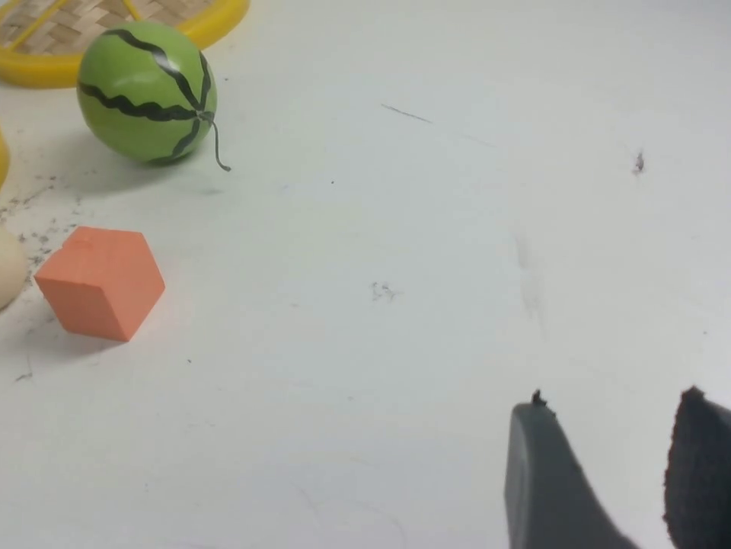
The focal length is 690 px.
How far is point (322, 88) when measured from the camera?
45.9cm

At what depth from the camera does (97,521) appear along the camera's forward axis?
0.247 m

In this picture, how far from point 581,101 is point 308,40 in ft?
0.685

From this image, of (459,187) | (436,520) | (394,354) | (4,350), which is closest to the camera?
(436,520)

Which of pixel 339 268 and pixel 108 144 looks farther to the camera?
pixel 108 144

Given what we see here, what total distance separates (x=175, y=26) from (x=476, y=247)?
1.018 ft

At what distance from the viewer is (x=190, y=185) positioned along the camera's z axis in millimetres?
394

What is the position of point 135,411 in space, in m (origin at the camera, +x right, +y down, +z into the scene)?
(-0.095, 0.056, 0.282)

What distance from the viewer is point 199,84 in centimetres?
38.2

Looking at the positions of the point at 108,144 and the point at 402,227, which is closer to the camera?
the point at 402,227

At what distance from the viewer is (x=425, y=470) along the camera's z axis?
0.816ft

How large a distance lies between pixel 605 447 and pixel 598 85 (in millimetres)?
251

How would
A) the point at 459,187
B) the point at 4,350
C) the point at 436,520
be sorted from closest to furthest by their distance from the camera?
the point at 436,520
the point at 4,350
the point at 459,187

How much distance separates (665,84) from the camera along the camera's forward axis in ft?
1.355

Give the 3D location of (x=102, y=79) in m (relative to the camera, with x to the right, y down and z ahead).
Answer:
(-0.139, -0.103, 0.363)

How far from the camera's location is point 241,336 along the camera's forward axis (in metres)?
0.306

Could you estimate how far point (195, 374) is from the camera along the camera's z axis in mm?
293

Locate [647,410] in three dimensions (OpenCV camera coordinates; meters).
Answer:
(0.103, 0.050, 0.258)

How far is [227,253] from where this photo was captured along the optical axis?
34.7 cm

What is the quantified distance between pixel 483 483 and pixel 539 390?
4.7 cm

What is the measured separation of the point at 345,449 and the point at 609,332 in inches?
4.64

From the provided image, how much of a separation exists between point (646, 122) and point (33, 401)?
340mm

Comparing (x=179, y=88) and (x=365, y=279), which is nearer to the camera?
(x=365, y=279)
